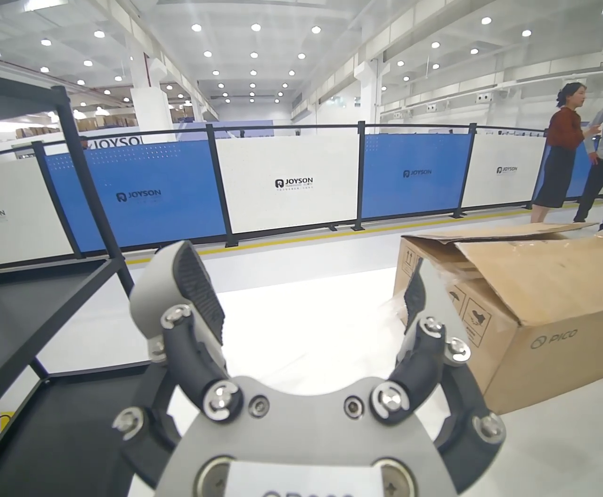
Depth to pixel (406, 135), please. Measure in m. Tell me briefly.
Its depth is about 2.45 meters.
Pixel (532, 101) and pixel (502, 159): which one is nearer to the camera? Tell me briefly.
Pixel (502, 159) is nearer.
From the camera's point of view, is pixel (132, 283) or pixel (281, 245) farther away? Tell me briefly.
Pixel (281, 245).
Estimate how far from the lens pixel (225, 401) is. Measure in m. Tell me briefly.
That's 0.06 meters.
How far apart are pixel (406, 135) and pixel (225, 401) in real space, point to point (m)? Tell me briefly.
I'd say 2.94 meters.
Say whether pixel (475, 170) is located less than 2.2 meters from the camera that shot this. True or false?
False.
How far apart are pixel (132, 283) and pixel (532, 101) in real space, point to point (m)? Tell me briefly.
Approximately 7.90 meters.
